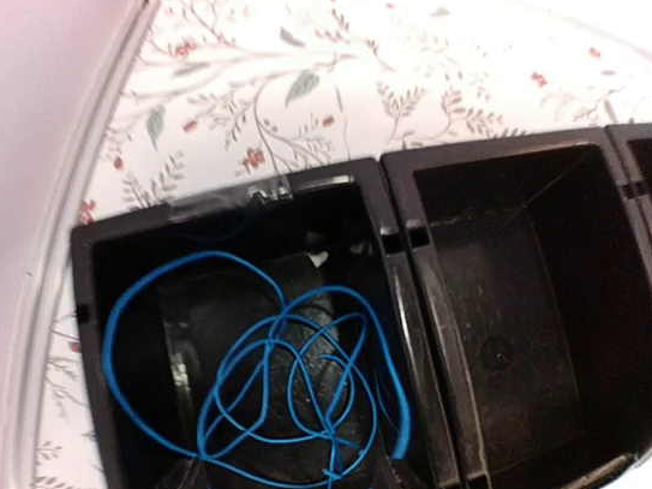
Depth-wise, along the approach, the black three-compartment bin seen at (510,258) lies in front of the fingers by 0.134 m.
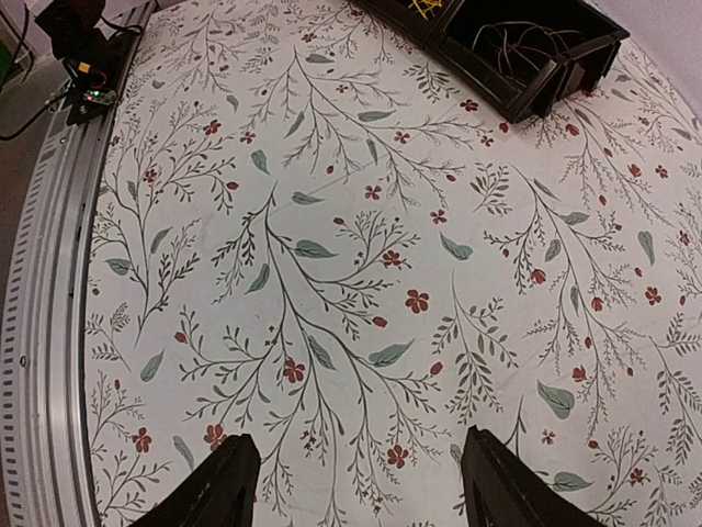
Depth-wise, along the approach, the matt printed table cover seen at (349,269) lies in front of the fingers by 0.176 m.
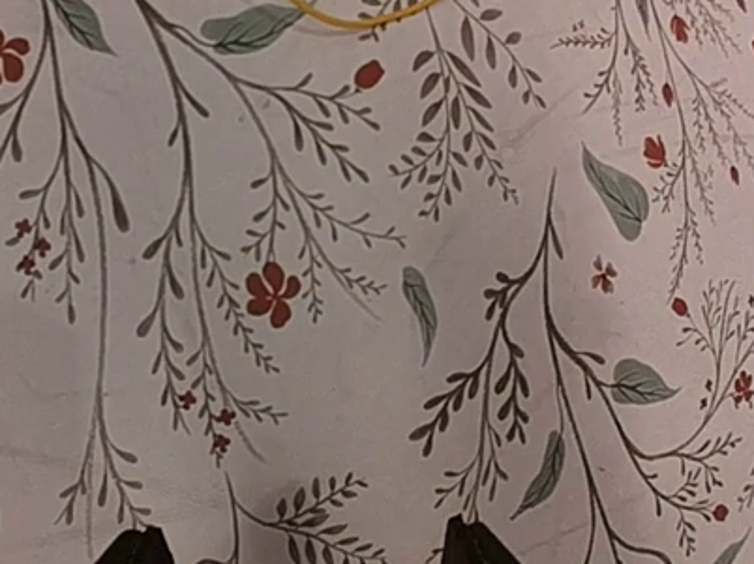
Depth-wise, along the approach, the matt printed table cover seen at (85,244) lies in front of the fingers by 0.064 m.
